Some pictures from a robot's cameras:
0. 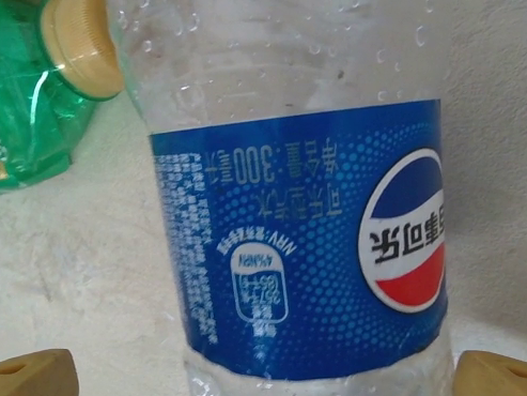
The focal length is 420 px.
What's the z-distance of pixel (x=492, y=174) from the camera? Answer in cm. Around 9.7 centimetres.
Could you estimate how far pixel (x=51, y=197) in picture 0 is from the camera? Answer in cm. Around 17.9 centimetres.
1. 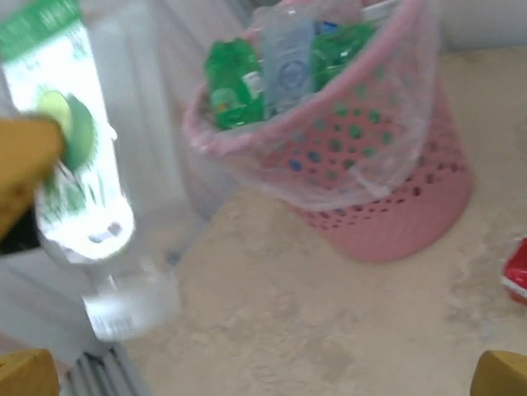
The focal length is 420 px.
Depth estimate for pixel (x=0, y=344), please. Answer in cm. Around 72.4 centimetres.
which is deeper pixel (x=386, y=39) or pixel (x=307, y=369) Pixel (x=307, y=369).
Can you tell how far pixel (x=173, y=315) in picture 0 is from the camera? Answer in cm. Around 15.7 centimetres.
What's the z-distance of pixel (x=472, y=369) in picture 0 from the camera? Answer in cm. Around 8.3 centimetres.
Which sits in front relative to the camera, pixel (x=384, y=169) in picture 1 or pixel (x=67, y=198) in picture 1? Pixel (x=67, y=198) in picture 1.
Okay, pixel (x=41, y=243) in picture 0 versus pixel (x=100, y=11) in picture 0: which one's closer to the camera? Pixel (x=100, y=11) in picture 0.
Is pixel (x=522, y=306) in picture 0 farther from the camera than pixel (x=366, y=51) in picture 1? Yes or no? No.
